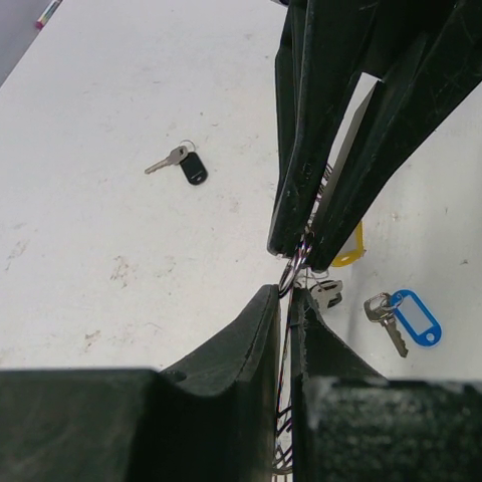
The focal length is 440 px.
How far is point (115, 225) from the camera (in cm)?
45.1
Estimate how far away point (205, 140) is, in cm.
47.9
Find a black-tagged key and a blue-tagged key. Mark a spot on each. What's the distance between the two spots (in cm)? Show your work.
Black-tagged key: pixel (193, 168), depth ≈ 45.8 cm
Blue-tagged key: pixel (418, 320), depth ≈ 33.0 cm
Difference across the image ≈ 24.6 cm
Depth difference = 45.8 - 33.0 = 12.8 cm
Total distance = √(difference across the image² + depth difference²) = √(24.6² + 12.8²) = 27.7 cm
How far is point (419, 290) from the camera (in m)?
0.342
